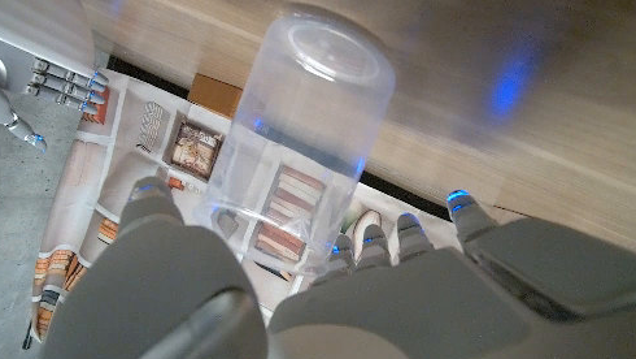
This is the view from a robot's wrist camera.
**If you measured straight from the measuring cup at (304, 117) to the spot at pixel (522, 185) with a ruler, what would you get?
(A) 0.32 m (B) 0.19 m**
(B)

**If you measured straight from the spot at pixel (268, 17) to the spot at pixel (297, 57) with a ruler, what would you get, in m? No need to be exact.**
0.03 m.

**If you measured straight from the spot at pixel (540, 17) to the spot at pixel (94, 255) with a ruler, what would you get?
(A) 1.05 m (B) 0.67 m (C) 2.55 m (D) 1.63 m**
(A)

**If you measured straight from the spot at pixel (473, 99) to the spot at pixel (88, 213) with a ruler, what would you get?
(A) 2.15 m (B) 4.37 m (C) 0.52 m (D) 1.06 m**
(D)

